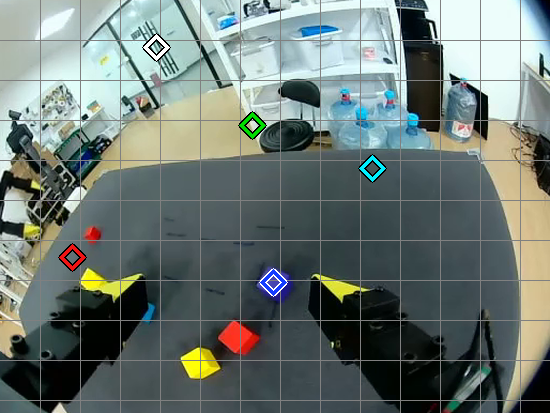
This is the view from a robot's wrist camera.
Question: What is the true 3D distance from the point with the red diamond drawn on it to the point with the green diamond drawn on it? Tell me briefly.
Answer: It's about 1536 mm.

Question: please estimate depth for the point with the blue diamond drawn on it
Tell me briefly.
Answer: Somewhere near 256 mm.

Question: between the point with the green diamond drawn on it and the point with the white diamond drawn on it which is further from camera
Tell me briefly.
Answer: I think the point with the white diamond drawn on it.

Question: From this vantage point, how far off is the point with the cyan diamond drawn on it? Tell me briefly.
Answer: Maybe 371 mm.

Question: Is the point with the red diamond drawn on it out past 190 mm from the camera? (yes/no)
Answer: Yes

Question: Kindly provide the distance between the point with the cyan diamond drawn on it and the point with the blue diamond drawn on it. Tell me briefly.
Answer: I get 258 mm.

